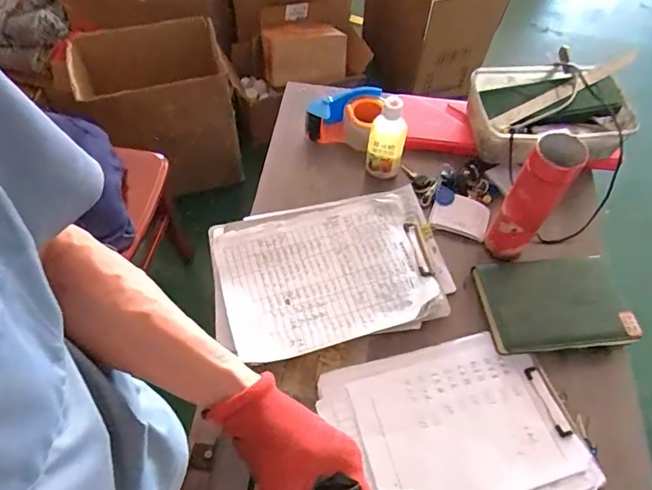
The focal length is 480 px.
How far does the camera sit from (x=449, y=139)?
32.64 inches

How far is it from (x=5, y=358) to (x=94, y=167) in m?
0.166

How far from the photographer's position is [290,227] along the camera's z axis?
743 millimetres

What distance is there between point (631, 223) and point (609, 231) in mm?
82

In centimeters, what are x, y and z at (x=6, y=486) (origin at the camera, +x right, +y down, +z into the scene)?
(-15.8, 11.9, 23.7)

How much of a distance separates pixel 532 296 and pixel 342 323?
0.280 metres

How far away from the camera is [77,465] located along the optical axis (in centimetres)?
29.0

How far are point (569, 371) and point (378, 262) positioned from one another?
29.8 centimetres

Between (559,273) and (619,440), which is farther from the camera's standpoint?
(559,273)

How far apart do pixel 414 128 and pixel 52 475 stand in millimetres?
724

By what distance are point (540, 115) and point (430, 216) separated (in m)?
0.241

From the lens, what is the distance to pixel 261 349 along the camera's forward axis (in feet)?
2.150

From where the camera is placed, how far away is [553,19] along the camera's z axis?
1.757 meters

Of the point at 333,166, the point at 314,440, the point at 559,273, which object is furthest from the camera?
the point at 333,166

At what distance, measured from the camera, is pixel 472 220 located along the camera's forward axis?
2.468ft

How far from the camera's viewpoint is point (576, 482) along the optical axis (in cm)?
57.1

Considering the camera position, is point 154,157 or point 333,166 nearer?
point 333,166

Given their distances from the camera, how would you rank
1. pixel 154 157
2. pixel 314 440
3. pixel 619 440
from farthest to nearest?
1. pixel 154 157
2. pixel 619 440
3. pixel 314 440

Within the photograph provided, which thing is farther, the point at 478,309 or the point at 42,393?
the point at 478,309

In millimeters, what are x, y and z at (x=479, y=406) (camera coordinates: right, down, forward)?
(201, 211, 624)

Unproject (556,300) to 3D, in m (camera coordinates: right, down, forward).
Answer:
(0.332, 0.079, 0.683)

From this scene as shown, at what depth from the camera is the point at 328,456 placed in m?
0.352

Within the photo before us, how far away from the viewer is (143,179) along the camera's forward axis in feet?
3.839
